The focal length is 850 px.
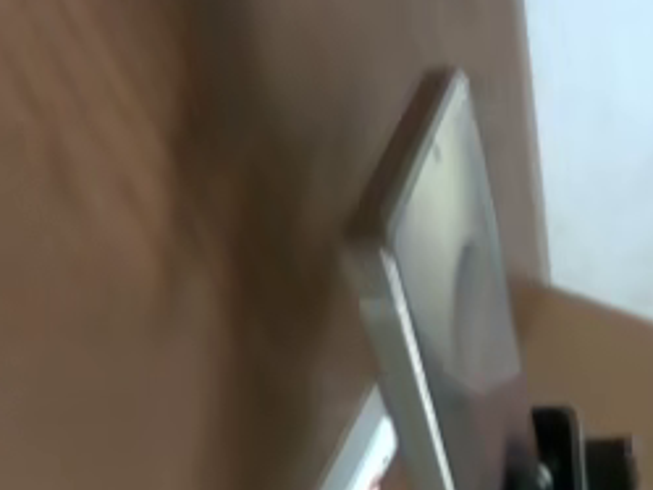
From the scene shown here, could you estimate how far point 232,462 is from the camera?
0.517m

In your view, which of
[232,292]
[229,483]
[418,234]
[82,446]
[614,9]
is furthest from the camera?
[614,9]

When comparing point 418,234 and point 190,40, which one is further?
point 190,40

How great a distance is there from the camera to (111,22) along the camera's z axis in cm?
30.4

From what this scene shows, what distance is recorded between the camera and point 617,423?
1.011 m

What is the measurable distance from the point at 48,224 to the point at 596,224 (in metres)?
0.722

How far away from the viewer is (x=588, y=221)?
0.924 meters

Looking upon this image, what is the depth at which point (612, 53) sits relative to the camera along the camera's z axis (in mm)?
660

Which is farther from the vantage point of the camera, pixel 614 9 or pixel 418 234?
pixel 614 9

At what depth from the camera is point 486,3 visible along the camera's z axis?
60.0 cm

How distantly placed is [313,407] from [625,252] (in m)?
0.502

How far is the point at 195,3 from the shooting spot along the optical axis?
33.8 centimetres

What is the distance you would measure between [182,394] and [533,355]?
726mm

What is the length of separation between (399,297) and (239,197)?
284mm

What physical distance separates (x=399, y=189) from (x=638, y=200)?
2.467 ft

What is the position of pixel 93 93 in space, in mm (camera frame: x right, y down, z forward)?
(-83, -54, 308)

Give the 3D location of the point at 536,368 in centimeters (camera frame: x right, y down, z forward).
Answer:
(26.7, 15.6, 106.6)

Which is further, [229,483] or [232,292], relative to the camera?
[229,483]

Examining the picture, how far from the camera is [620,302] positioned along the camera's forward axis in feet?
3.495

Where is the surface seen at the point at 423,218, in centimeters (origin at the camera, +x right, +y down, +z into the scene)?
(1.7, -0.5, 15.0)

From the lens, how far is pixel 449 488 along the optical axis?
15.9 centimetres

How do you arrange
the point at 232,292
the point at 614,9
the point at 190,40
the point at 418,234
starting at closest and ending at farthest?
the point at 418,234, the point at 190,40, the point at 232,292, the point at 614,9

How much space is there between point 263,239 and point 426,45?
0.179 meters
